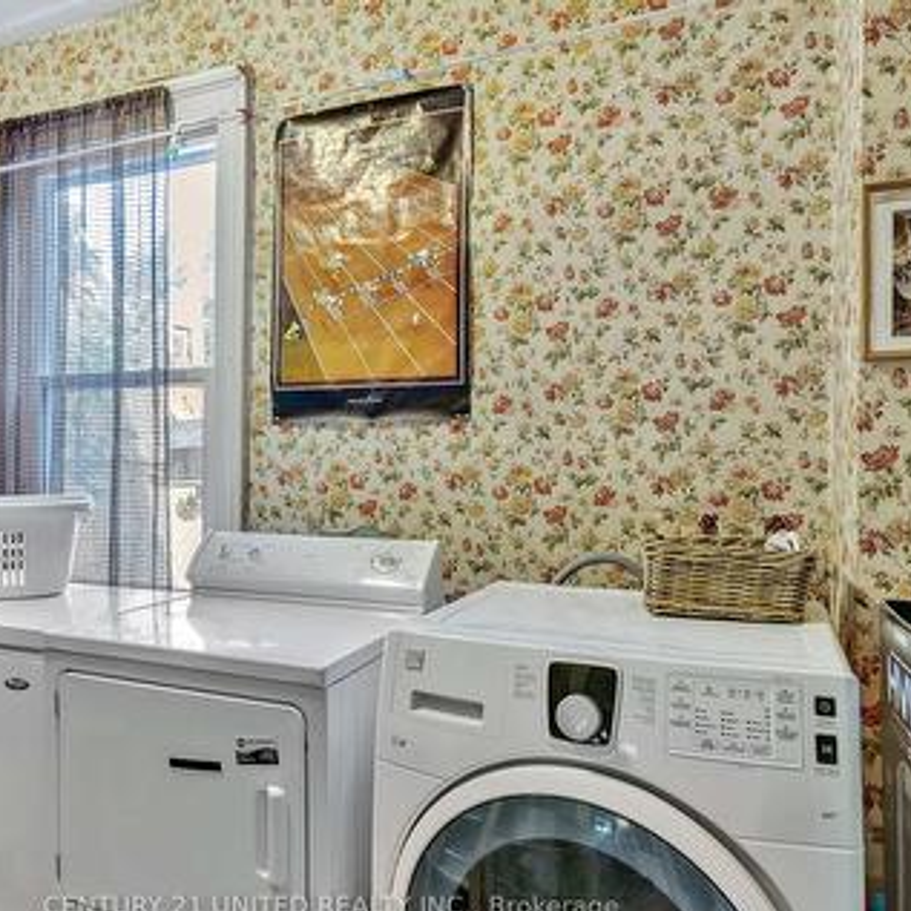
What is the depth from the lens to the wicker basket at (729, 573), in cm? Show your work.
Edge pixels: (643, 572), (810, 584)
Actual span parallel to the image plane ≈ 31.4 cm
Apparent span = √((810 - 643)² + (584 - 572)²) = 167 px
Focal length ≈ 840 px
Distance = focal length · actual span / apparent span = 840 · 31.4 / 167 = 157.9 cm
